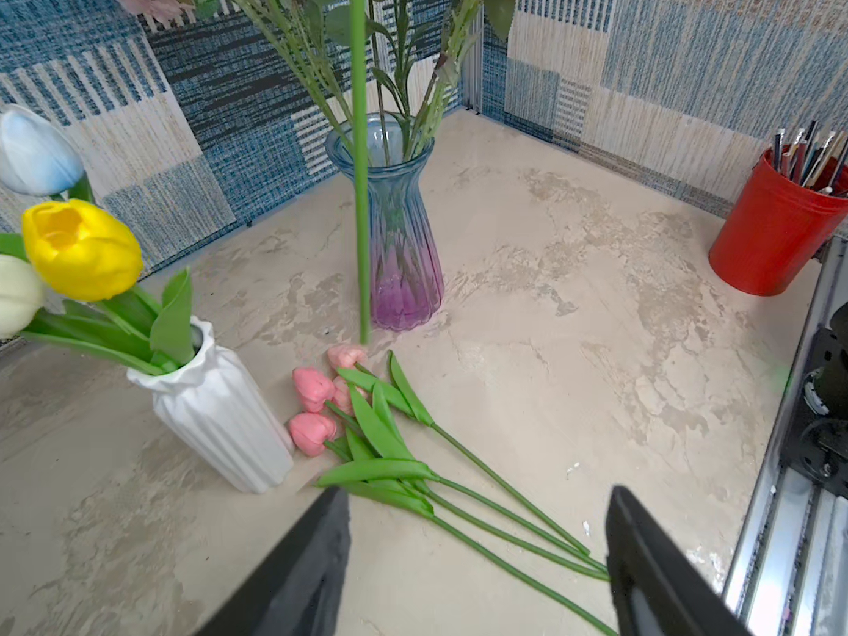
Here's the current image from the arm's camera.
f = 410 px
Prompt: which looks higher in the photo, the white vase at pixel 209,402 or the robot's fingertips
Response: The white vase at pixel 209,402

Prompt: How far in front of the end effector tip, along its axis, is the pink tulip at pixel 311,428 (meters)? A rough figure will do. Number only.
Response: 0.22

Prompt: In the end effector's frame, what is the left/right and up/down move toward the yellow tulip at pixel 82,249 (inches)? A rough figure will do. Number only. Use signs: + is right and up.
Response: -6, 1

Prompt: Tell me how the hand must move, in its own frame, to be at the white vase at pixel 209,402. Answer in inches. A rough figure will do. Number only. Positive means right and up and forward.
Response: -7, -4, 6

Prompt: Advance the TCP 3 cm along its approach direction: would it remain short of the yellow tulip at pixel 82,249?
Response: Yes

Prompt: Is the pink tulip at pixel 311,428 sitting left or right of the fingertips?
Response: left

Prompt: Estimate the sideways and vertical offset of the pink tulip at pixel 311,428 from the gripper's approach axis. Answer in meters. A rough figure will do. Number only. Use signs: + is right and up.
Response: -0.16, -0.21

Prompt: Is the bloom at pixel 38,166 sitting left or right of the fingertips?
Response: left

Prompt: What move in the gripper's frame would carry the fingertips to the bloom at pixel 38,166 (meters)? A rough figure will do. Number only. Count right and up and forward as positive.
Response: -0.22, 0.04, 0.14

